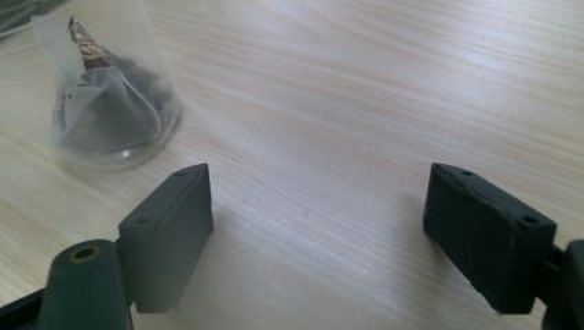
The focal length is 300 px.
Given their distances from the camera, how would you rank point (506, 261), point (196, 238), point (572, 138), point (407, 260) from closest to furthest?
point (506, 261) → point (196, 238) → point (407, 260) → point (572, 138)

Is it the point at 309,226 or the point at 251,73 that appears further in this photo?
the point at 251,73

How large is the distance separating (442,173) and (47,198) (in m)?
0.152

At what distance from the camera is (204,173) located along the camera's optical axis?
90 mm

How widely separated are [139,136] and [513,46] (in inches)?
7.62

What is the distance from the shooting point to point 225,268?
109 mm

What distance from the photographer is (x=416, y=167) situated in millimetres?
126

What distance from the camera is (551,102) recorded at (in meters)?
0.139

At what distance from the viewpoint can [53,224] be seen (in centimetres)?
12.0

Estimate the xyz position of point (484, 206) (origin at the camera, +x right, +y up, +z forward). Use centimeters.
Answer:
(4.6, -1.0, 7.1)

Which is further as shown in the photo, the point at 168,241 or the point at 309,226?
the point at 309,226

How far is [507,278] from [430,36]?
0.456 feet

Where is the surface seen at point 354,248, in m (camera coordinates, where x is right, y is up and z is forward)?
(0.023, -0.031, 0.111)

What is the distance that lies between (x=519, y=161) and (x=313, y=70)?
0.330 feet

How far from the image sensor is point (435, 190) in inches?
3.48

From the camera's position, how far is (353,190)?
0.122 metres

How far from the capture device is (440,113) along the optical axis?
0.138m
